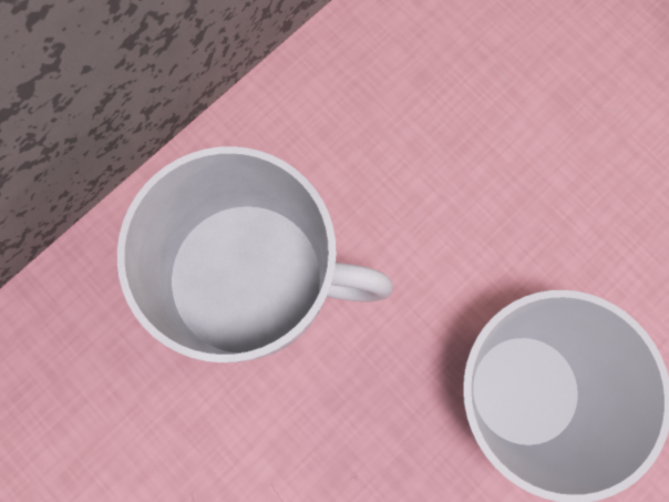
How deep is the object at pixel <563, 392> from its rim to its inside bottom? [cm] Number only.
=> 6.2
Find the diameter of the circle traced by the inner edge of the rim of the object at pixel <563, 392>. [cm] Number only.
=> 8.2
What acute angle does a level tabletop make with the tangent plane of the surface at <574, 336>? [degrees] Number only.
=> 76
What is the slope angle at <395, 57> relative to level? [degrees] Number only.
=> 0
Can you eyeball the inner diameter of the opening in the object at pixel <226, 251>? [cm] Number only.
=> 8.4
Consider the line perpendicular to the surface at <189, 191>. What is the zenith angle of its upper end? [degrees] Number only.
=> 88
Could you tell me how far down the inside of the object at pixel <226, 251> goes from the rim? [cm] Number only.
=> 8.3
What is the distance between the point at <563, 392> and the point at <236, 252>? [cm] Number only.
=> 18.3
